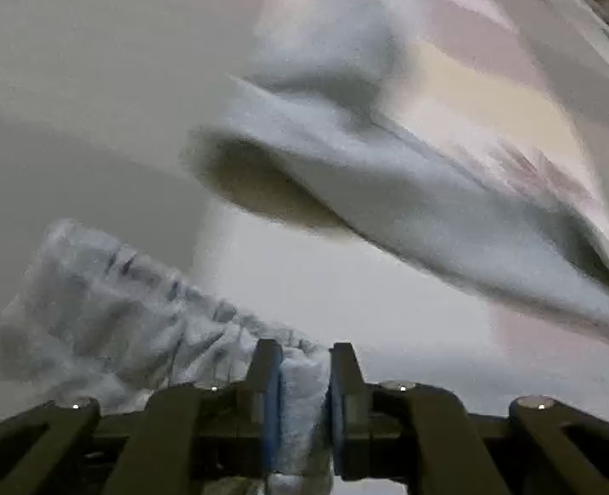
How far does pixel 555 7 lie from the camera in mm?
1171

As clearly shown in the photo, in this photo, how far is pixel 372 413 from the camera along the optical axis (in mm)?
111

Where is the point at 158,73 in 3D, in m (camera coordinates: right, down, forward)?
(-0.098, -0.115, 0.406)

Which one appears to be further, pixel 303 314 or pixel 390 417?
pixel 303 314

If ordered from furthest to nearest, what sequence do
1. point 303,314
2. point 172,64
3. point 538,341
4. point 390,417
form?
point 172,64
point 538,341
point 303,314
point 390,417

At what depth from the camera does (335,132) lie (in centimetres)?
36.6

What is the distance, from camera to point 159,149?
0.349m

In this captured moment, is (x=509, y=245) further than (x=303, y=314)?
Yes

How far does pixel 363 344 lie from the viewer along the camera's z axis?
0.306m

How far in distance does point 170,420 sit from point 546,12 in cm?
118.1

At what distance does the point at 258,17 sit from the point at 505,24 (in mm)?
487

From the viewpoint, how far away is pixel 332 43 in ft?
1.257

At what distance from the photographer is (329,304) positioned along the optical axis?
0.317 meters

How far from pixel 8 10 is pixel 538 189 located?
17.36 inches

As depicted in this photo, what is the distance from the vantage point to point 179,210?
321 millimetres

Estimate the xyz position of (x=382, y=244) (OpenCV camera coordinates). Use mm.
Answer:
(45, -1, 366)

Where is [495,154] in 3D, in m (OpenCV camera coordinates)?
(0.163, -0.078, 0.521)

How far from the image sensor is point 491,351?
1.110ft

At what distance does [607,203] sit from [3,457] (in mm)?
570

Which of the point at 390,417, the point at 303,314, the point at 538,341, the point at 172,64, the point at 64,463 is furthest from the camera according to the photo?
the point at 172,64

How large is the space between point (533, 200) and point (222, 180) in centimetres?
20.8

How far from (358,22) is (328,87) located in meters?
0.051
